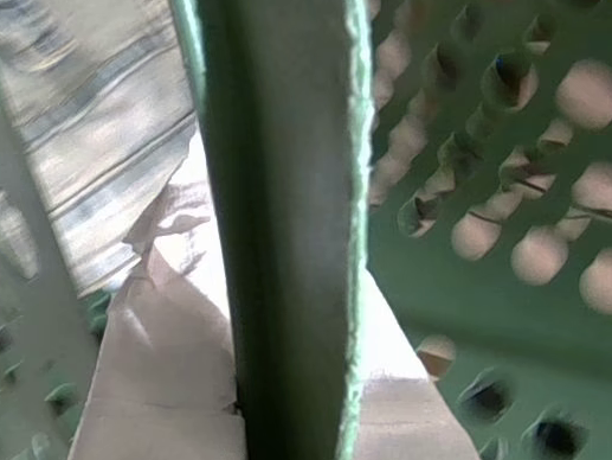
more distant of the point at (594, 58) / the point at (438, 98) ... the point at (438, 98)
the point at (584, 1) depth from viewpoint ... 238 mm
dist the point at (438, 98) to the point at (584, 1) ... 58 mm
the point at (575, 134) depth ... 252 mm
